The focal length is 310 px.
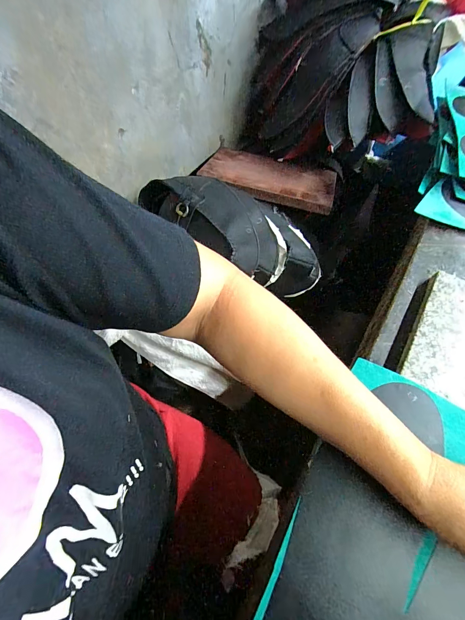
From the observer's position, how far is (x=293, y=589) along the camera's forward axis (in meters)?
0.23

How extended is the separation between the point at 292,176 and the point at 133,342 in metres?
0.50

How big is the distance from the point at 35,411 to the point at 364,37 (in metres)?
0.77

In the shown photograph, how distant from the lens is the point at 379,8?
1.813 feet

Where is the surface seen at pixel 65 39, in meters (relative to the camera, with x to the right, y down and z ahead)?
(-0.203, -0.329, 0.379)

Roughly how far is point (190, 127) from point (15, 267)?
0.63 meters

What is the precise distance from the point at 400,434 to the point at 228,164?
641 millimetres

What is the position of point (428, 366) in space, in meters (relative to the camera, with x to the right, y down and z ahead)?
(0.206, 0.059, 0.327)

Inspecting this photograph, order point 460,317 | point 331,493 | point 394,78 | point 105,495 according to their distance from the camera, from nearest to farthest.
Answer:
point 105,495 → point 331,493 → point 460,317 → point 394,78

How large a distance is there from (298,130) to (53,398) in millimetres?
727

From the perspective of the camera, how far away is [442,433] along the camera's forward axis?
10.78 inches

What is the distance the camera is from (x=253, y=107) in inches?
29.60

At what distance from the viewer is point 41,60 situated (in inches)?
14.77

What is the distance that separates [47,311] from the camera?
6.97 inches

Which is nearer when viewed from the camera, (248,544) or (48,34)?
(48,34)

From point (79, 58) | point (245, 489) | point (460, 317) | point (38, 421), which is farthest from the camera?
point (245, 489)

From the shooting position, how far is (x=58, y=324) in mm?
185

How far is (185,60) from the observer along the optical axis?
22.06 inches

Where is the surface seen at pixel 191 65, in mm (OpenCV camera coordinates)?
(-75, -453, 577)

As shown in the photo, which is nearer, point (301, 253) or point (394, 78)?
point (301, 253)

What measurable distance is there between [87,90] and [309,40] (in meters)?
0.42

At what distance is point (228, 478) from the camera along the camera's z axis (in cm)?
49.0
